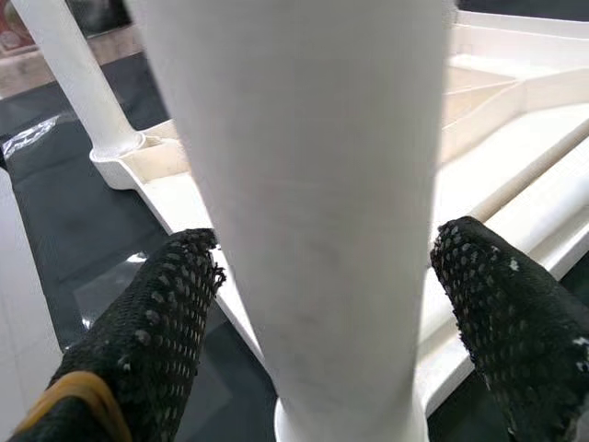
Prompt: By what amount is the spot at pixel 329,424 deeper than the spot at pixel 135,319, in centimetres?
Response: 2.9

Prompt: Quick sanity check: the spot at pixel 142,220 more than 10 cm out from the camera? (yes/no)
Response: Yes.

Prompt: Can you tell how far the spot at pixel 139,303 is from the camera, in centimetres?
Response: 6.6

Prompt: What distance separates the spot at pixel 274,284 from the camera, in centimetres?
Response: 6.6

